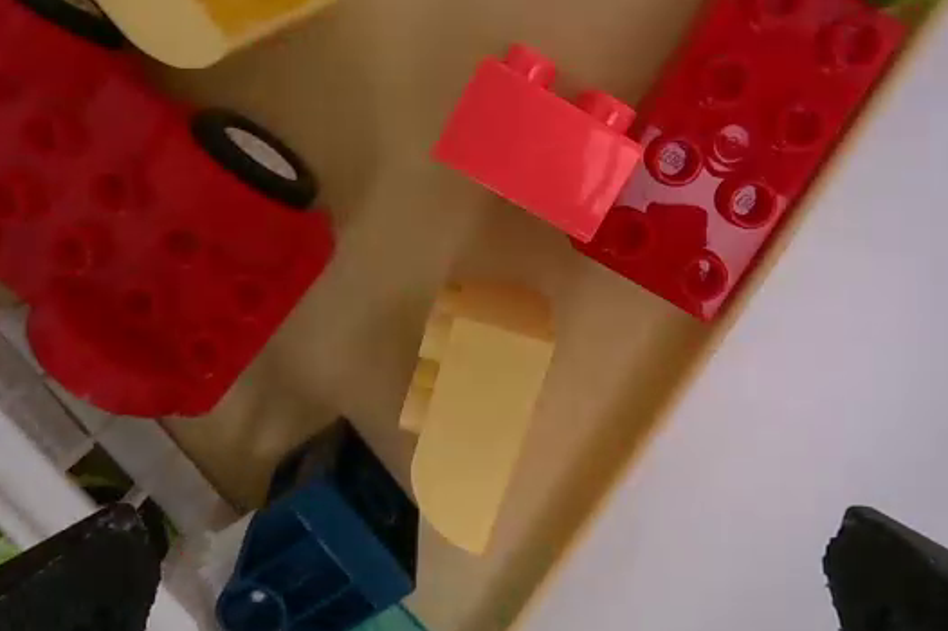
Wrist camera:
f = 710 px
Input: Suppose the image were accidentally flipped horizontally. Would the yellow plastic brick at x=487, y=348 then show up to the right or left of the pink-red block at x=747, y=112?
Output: right
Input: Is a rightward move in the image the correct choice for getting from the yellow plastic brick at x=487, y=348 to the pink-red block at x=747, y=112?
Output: yes
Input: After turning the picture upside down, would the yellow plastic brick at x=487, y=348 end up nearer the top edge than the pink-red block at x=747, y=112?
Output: yes
